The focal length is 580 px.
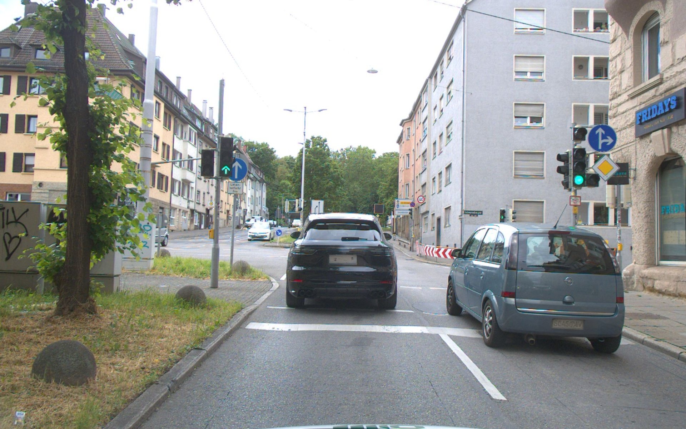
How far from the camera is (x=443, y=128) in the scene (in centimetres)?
4130

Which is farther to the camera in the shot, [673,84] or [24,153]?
[24,153]

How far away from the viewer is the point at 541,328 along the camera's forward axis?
687 cm

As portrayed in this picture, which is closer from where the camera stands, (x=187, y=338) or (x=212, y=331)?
(x=187, y=338)

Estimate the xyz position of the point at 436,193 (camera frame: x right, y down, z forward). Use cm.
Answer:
(669, -126, 4412)

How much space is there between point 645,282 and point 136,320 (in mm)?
11126

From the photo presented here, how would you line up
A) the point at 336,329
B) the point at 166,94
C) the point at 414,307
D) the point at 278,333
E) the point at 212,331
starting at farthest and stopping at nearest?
the point at 166,94 > the point at 414,307 > the point at 336,329 > the point at 278,333 > the point at 212,331

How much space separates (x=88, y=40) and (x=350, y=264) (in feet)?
15.9

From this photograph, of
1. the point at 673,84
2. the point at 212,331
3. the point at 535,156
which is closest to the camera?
the point at 212,331

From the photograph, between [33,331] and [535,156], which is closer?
[33,331]

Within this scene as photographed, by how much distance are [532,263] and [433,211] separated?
3840 centimetres

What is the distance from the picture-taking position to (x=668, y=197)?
13.2m

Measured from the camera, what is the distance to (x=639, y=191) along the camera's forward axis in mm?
13640

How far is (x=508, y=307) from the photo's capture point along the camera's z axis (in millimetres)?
7075

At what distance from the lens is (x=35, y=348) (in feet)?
18.1

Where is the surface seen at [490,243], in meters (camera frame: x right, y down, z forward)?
(2.07, 0.45, 8.44)

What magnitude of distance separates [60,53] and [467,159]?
28285mm

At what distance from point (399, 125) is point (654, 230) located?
52001 mm

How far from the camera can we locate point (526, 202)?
33.2 metres

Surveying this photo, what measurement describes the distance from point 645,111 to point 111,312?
11.9 metres

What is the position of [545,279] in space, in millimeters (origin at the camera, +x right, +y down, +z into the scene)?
(2357, 778, 6893)

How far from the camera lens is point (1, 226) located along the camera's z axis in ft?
30.3

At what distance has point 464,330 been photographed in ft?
27.4
